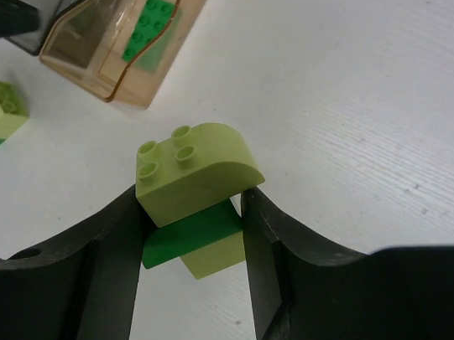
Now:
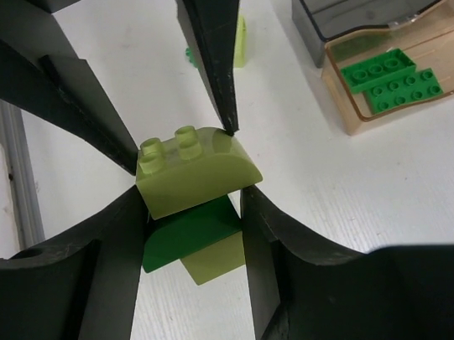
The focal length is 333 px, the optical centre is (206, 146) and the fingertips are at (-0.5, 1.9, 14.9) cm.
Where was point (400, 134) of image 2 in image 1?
[184, 74]
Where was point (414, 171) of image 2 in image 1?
[216, 98]
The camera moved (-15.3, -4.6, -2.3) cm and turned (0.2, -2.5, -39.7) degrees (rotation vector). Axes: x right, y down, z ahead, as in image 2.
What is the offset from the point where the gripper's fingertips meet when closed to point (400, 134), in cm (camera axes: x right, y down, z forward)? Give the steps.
Same point in image 1: (184, 74)
Lens distortion: small
With the camera's turn undone = (184, 74) rotated by (-0.2, 2.5, 39.7) degrees = (248, 82)
Disparity in x = 248 - 400 = -152 px
Pixels from centre = 248 - 206 = 42 px
Depth = (focal length * move right - pixels from centre * move ahead) / disparity = (333 * (-15.3) - 42 * (-2.3)) / (-152) = (-5094.9 - (-96.6)) / (-152) = -4998.3 / (-152) = 32.9 cm
Right of the camera ≈ 19.5 cm
Down from the camera ≈ -1.2 cm
From the fingertips = (right, down, depth) - fingertips = (19.5, -1.2, 32.9) - (-0.5, 1.9, 14.9) = (20.0, -3.1, 18.0) cm
Would the fingertips close on that exact spot? no
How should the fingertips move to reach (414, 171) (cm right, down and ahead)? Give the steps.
Same point in image 1: (216, 98)
Lens distortion: small
With the camera's turn undone = (216, 98) rotated by (-0.2, 2.5, 39.7) degrees = (258, 121)
Disparity in x = 258 - 414 = -156 px
Pixels from centre = 258 - 206 = 52 px
Depth = (focal length * move right - pixels from centre * move ahead) / disparity = (333 * (-15.3) - 52 * (-2.3)) / (-156) = (-5094.9 - (-119.6)) / (-156) = -4975.3 / (-156) = 31.9 cm
Right of the camera ≈ 20.2 cm
Down from the camera ≈ 2.4 cm
From the fingertips = (right, down, depth) - fingertips = (20.2, 2.4, 31.9) - (-0.5, 1.9, 14.9) = (20.7, 0.5, 17.0) cm
Would the fingertips close on that exact spot? no
